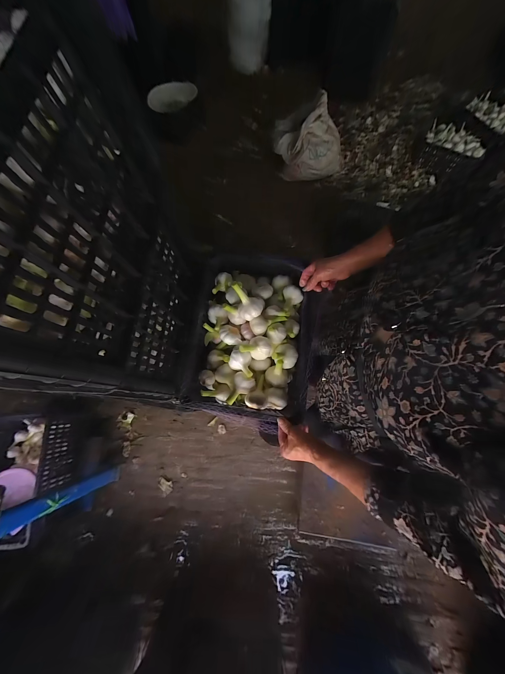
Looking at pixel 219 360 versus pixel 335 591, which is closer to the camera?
pixel 219 360

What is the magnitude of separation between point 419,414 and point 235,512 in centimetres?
114.1

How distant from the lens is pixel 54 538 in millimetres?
976

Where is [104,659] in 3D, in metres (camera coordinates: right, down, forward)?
(-0.570, 1.241, 0.885)

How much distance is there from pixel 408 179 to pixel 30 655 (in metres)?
3.489

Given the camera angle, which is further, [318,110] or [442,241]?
[318,110]

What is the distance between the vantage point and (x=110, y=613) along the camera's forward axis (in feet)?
3.128

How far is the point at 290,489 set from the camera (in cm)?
107.4

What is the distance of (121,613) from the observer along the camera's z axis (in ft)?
3.161

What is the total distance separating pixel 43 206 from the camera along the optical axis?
0.729 ft

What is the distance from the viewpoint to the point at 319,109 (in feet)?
6.712

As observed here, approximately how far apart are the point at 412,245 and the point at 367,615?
141.8cm

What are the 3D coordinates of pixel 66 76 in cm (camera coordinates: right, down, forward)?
(-19.3, -27.1, 23.9)

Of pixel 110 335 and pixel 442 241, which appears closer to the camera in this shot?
pixel 442 241

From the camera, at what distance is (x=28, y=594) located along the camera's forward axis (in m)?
0.889

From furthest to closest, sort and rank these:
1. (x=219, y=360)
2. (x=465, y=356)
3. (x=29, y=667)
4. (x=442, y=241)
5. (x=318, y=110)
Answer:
(x=318, y=110), (x=29, y=667), (x=219, y=360), (x=442, y=241), (x=465, y=356)

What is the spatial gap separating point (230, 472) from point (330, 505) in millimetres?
465

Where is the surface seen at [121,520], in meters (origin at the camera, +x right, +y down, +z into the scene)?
(-0.613, 0.861, 1.080)

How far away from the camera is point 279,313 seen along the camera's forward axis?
0.627m

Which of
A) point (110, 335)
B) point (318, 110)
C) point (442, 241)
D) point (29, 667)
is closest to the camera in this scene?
point (442, 241)

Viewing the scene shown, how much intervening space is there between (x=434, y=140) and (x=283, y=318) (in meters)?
2.540

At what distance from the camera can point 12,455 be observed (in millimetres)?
1000
